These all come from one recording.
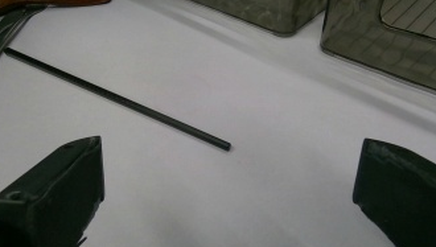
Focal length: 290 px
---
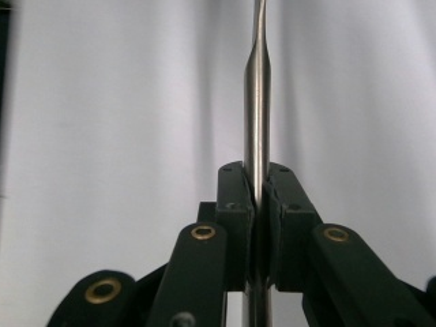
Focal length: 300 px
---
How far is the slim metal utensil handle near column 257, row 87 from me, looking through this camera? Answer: 0.093 m from the camera.
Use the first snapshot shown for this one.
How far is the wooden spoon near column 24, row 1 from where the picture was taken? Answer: Depth: 0.307 m.
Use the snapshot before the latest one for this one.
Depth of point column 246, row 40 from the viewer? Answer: Roughly 0.227 m from the viewpoint.
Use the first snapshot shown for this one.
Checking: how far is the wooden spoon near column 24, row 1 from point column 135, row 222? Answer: Approximately 0.305 m.
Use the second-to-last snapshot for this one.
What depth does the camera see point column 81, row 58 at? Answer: 0.238 m or so.
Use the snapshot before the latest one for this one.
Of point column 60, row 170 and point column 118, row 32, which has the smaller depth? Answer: Point column 60, row 170 is in front.
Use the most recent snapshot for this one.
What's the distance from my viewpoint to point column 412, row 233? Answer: 0.137 m, roughly.
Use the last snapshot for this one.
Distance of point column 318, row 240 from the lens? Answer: The camera is 0.067 m from point column 318, row 240.
